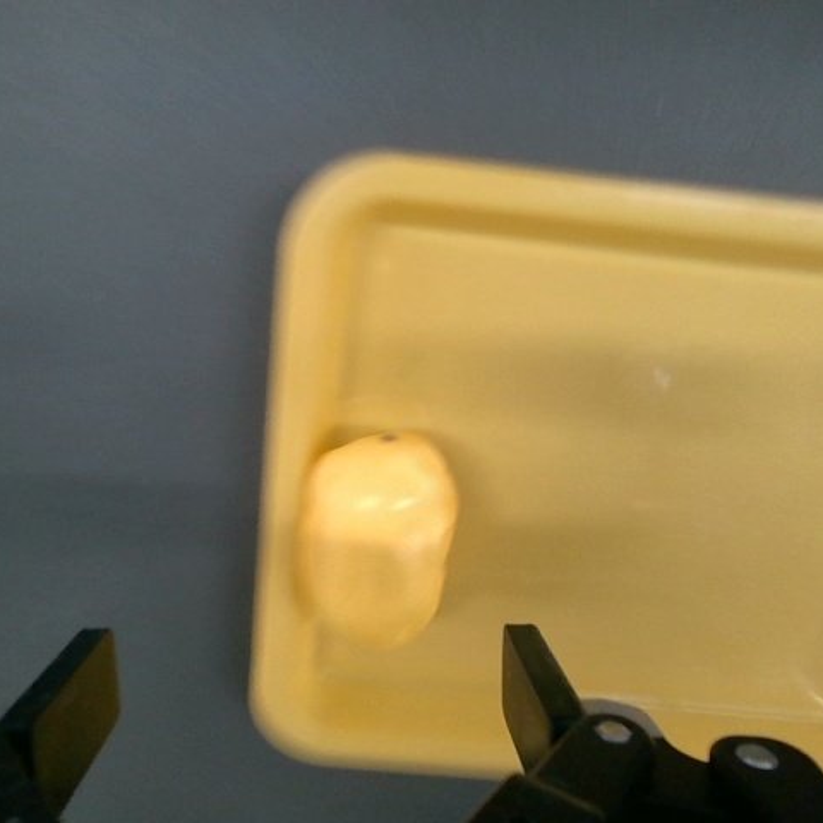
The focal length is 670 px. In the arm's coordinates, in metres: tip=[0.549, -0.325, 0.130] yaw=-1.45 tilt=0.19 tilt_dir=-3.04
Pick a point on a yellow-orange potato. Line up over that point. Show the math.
Yellow-orange potato: pixel (378, 539)
Going straight down, the gripper lands at: (326, 516)
Gap right in the picture ≈ 0.020 m
Gap up in the picture ≈ -0.008 m
Picture right, in the arm's axes = (cos(yaw), sin(yaw)) = (cos(-1.45), sin(-1.45)) = (0.121, -0.993)
Picture up, in the arm's axes = (-sin(yaw), cos(yaw)) = (0.993, 0.121)
Move = gap right · picture right + gap up · picture up = 0.020 · (0.121, -0.993) + (-0.008) · (0.993, 0.121) = (-0.006, -0.021) m
New position = tip + move = (0.549, -0.325) + (-0.006, -0.021) = (0.543, -0.346) m
Length of the move = √((-0.006)² + (-0.021)²) = 0.022 m
Lined up to begin with (within 0.02 m)? 0.022 ≥ 0.02, so no
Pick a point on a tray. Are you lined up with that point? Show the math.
Tray: pixel (693, 513)
Going straight down, the gripper lands at: (326, 516)
Gap right in the picture ≈ 0.166 m
Gap up in the picture ≈ -0.024 m
Picture right, in the arm's axes = (cos(yaw), sin(yaw)) = (cos(-1.45), sin(-1.45)) = (0.121, -0.993)
Picture up, in the arm's axes = (-sin(yaw), cos(yaw)) = (0.993, 0.121)
Move = gap right · picture right + gap up · picture up = 0.166 · (0.121, -0.993) + (-0.024) · (0.993, 0.121) = (-0.004, -0.168) m
New position = tip + move = (0.549, -0.325) + (-0.004, -0.168) = (0.545, -0.493) m
Length of the move = √((-0.004)² + (-0.168)²) = 0.168 m
Lined up (within 0.02 m)? 0.168 ≥ 0.02, so no
